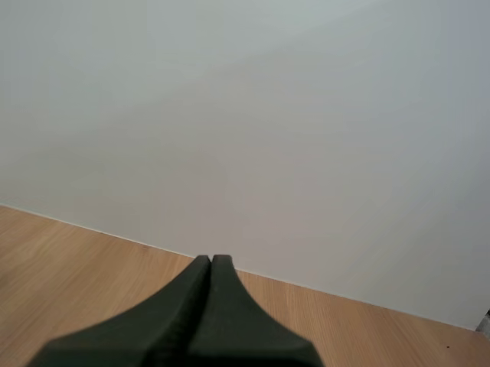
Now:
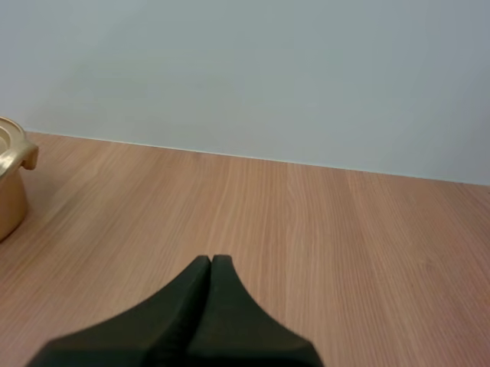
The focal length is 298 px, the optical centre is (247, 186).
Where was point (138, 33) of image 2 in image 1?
[115, 132]
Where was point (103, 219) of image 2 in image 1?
[25, 312]
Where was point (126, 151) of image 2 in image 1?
[72, 233]
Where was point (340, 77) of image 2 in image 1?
[287, 201]
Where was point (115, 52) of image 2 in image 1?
[88, 143]
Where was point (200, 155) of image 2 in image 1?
[148, 249]
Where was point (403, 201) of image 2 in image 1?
[334, 322]
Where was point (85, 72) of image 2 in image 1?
[52, 153]
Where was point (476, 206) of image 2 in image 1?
[397, 334]
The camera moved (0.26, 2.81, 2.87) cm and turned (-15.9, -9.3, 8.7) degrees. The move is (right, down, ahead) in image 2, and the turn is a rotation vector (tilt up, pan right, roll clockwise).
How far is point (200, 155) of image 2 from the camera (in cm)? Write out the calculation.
Match in image 1: (148, 249)
Lens distortion: small
Corrected for the turn = (148, 249) rotated by (15.9, 9.3, -8.7) degrees = (205, 175)
Disparity in y = 175 - 155 = 20 px
Pixels from centre = 175 - 186 = -11 px
Depth = (focal length * move down - pixels from centre * move ahead) / disparity = (298 * 2.81 - (-11) * 2.87) / 20 = (837.38 - (-31.57)) / 20 = 868.95 / 20 = 43.4 cm
